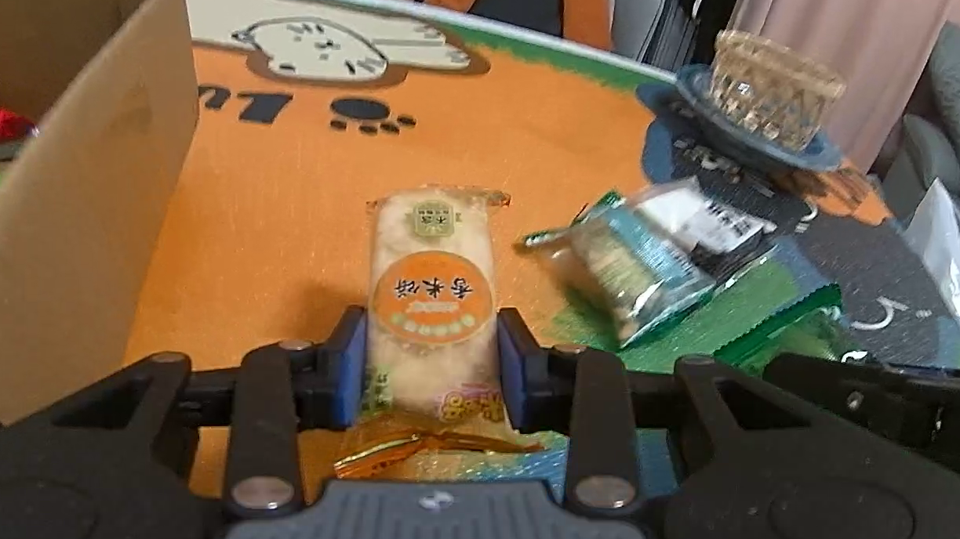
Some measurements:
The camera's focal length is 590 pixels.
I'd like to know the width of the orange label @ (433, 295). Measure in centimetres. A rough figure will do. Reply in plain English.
Somewhere near 3 centimetres.
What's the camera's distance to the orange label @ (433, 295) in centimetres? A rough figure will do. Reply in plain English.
15 centimetres, roughly.
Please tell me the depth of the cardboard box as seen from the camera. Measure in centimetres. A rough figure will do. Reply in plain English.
Somewhere near 14 centimetres.
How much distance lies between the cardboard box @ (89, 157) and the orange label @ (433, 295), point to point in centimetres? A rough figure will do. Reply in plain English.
10 centimetres
